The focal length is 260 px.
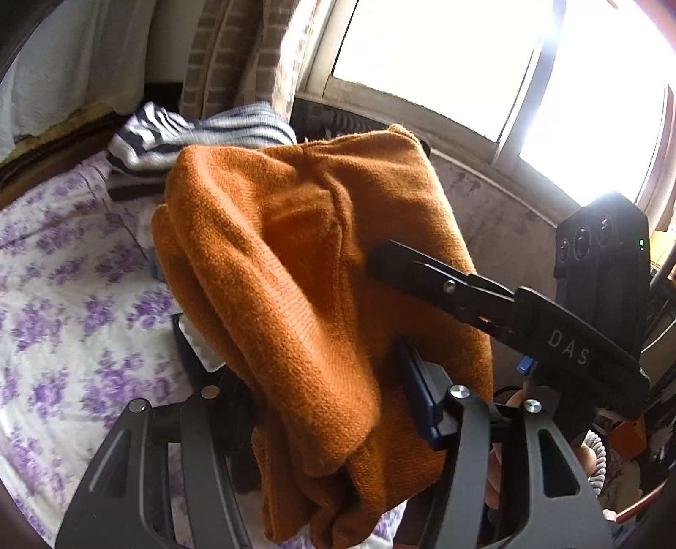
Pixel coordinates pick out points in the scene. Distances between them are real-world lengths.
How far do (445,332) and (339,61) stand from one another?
712 millimetres

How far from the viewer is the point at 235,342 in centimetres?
8.0

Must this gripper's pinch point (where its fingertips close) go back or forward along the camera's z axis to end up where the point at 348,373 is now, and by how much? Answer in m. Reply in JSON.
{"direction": "back", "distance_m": 0.038}

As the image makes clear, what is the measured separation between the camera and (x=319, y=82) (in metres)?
0.546

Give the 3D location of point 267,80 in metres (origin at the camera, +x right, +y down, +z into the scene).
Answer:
(-0.115, -0.332, 0.336)

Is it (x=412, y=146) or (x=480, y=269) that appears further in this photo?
(x=480, y=269)

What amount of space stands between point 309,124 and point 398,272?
22.98 inches

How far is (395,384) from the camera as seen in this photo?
0.103m

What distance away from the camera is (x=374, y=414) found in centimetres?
9.0

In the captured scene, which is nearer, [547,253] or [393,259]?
[393,259]

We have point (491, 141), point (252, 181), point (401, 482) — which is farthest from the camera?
point (491, 141)

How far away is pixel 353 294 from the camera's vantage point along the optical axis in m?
0.115

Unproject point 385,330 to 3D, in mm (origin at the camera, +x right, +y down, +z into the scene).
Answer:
(22, 23, 113)

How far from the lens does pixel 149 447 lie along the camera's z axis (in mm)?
49

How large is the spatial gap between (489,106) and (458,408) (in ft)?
2.302

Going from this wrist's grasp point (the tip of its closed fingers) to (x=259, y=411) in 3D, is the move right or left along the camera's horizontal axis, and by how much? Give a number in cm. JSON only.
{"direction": "left", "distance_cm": 2.8}

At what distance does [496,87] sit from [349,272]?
0.688m

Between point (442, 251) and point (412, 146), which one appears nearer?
point (442, 251)

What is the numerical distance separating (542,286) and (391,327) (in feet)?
2.325

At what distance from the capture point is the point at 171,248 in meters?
0.097

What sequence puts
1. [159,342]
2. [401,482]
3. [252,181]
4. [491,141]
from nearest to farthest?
[401,482] < [252,181] < [159,342] < [491,141]

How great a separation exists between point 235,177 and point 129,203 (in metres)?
0.157

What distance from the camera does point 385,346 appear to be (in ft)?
0.362

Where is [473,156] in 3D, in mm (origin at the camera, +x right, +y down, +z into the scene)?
(344, -300, 533)

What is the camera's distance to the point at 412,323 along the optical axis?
11.1 centimetres

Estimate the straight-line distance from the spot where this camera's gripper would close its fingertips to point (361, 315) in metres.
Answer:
0.028

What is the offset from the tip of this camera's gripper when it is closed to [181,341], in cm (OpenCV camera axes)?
(-14.4, 2.5, 7.7)
